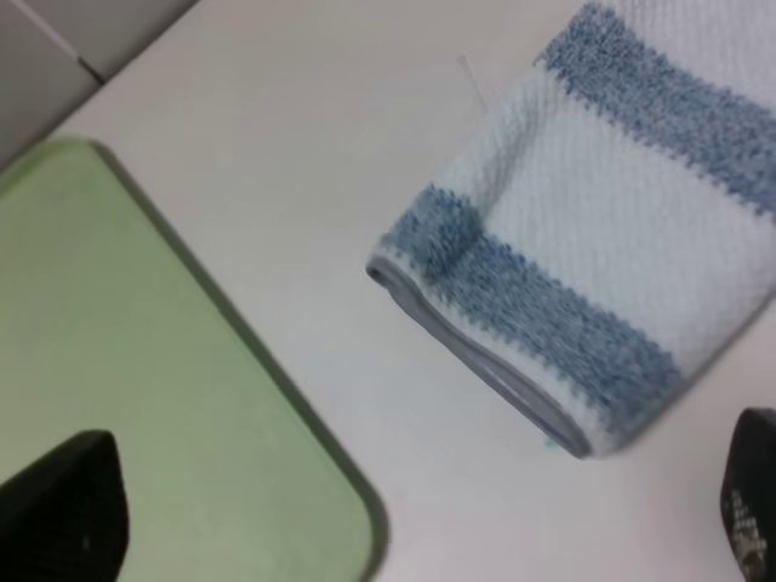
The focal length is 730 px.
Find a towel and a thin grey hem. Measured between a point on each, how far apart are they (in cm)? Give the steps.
Towel: at (588, 254), depth ≈ 37.5 cm
Thin grey hem: at (518, 391), depth ≈ 38.2 cm
Difference in the image plane ≈ 7.8 cm
Depth difference = 38.2 - 37.5 = 0.7 cm
Total distance = √(difference in the image plane² + depth difference²) = √(7.8² + 0.7²) = 7.8 cm
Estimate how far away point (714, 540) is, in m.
0.353
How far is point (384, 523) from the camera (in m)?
0.392
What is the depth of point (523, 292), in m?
0.378
